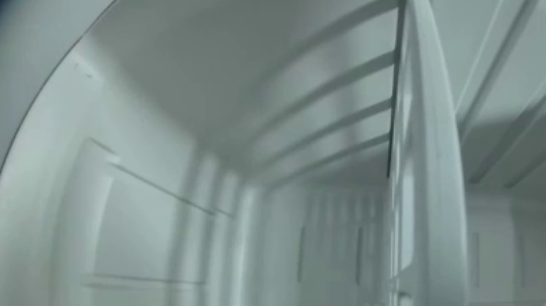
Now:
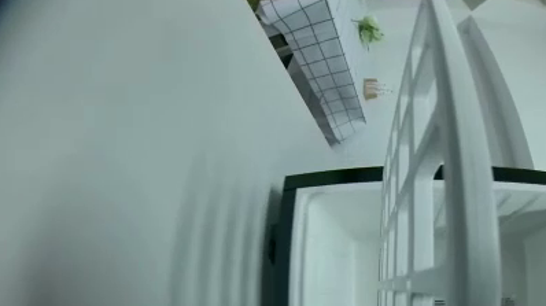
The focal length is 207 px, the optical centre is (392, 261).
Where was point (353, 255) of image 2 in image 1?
[240, 217]
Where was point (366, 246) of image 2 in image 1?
[269, 200]
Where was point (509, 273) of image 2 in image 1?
[541, 265]
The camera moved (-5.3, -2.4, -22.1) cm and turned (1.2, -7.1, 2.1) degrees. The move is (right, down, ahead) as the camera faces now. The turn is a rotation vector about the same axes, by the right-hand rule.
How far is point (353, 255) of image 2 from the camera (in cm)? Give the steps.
Same point in image 1: (240, 217)
Lens distortion: too large to triangulate
Depth ≈ 42.5 cm
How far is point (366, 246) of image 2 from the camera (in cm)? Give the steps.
Same point in image 1: (269, 200)
Lens distortion: too large to triangulate
Depth ≈ 43.1 cm
